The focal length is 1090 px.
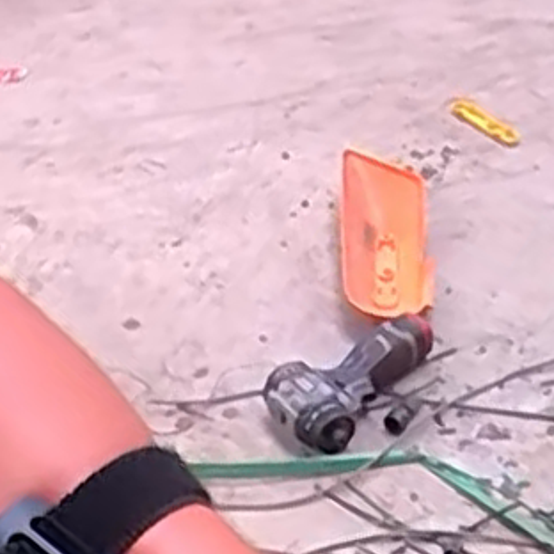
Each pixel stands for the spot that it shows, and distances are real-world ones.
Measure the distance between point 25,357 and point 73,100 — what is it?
1656 millimetres

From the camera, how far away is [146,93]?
6.333 ft

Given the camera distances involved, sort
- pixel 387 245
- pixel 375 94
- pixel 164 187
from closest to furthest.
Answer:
pixel 387 245, pixel 164 187, pixel 375 94

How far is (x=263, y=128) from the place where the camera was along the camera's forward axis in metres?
1.808

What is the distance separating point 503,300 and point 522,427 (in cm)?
22.3

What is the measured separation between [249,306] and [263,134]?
1.610ft

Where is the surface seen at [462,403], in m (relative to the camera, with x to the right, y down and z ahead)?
(0.204, 0.140, 1.191)

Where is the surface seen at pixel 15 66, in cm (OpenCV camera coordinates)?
(-48.3, -38.7, 204.6)

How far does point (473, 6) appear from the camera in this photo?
7.181 feet

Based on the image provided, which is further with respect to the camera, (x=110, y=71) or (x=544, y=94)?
(x=110, y=71)

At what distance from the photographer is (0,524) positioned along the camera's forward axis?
10.19 inches

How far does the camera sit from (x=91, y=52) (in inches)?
81.84

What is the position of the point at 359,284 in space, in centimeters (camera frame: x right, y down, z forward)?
(10.4, 1.0, 137.9)

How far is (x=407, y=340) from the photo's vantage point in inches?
48.34

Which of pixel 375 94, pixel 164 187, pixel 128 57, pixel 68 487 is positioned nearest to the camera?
pixel 68 487

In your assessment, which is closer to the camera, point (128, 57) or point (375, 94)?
point (375, 94)

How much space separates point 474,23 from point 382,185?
2.431 feet

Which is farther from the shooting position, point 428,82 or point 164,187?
point 428,82

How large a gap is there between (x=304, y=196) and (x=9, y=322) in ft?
4.225

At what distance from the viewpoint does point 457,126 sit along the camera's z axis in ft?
5.616

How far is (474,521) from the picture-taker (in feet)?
3.471

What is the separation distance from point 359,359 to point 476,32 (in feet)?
3.589

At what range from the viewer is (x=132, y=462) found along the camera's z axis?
0.925 ft
